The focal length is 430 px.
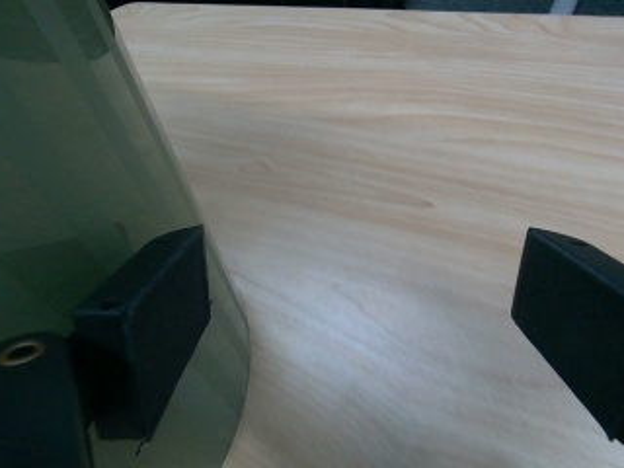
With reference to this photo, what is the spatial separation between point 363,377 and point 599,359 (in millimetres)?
95

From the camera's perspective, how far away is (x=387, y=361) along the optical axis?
6.26 inches

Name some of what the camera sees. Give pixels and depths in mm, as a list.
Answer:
- bucket (14, 147): 66 mm

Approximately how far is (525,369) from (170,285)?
0.419 ft

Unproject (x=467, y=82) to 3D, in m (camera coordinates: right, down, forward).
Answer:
(0.095, -0.093, 0.257)

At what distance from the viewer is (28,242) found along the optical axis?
7.0 cm

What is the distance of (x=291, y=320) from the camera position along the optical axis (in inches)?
7.03

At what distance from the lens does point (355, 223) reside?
0.20 metres

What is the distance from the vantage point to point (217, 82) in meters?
0.32

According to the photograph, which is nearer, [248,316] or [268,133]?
[248,316]

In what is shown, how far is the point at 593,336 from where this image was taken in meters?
0.07

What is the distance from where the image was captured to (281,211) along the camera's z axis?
220mm

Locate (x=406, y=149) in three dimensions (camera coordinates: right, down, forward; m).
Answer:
(0.052, -0.046, 0.230)

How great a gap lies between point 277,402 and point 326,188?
111 millimetres

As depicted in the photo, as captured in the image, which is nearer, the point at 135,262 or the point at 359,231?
the point at 135,262

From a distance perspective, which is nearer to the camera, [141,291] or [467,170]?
[141,291]

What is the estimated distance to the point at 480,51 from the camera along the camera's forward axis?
27.5cm

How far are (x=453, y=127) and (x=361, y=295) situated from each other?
0.382 ft
